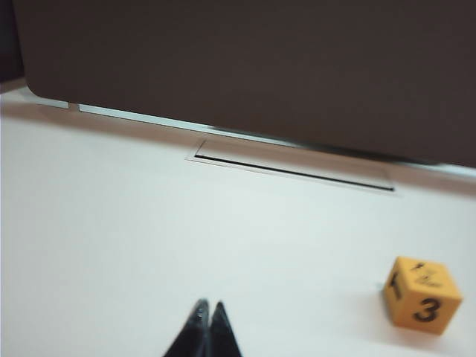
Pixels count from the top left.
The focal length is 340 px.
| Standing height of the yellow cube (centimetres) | 5.1 |
